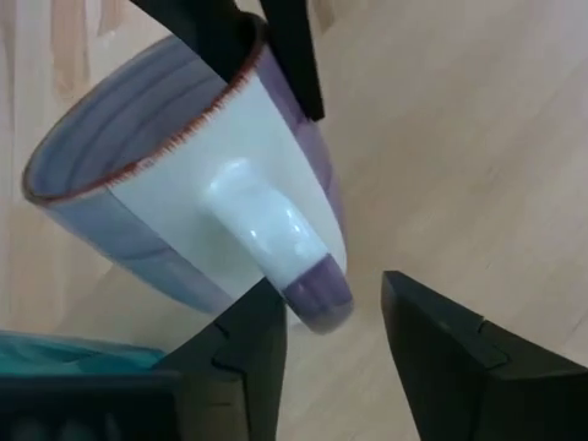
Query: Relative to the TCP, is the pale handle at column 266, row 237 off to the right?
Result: no
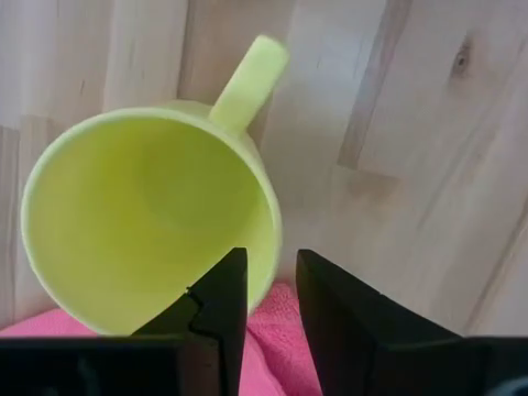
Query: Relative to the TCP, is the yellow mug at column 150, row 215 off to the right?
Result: no
